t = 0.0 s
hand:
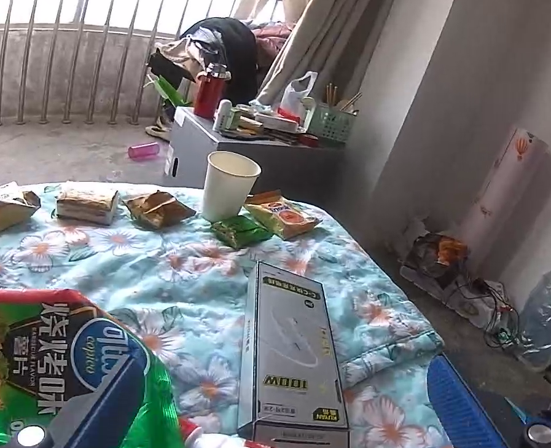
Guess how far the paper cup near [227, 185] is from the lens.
About 48.4 cm
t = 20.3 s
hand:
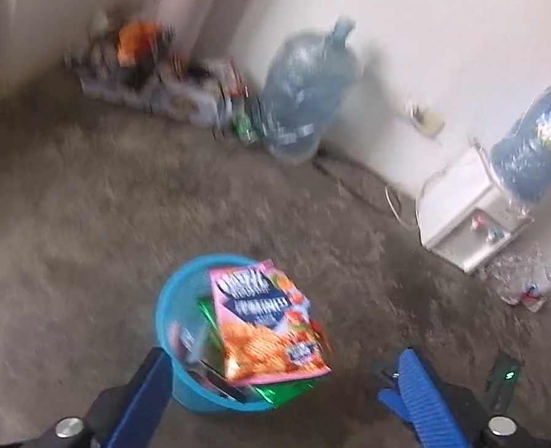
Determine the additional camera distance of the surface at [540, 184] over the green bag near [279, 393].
About 53.7 cm
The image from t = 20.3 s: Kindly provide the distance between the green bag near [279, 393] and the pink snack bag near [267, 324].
About 10.3 cm
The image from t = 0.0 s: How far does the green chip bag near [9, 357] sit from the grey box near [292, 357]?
About 23.2 cm
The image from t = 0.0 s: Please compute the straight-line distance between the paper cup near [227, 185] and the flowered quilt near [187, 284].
About 14.9 cm
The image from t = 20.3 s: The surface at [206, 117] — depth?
About 114.8 cm
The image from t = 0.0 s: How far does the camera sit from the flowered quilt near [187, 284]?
About 39.2 cm
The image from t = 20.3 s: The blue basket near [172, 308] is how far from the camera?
About 52.0 cm
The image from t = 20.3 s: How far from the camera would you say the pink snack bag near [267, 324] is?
About 53.3 cm
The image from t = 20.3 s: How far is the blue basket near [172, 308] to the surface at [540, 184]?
About 116.8 cm
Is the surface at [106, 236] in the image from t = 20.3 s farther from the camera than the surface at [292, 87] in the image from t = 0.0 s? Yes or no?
No
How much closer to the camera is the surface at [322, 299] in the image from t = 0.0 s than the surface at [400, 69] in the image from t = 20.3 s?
79.8 cm
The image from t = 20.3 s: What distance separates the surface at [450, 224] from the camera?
About 122.2 cm
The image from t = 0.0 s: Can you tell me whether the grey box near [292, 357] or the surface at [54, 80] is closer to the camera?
The grey box near [292, 357]
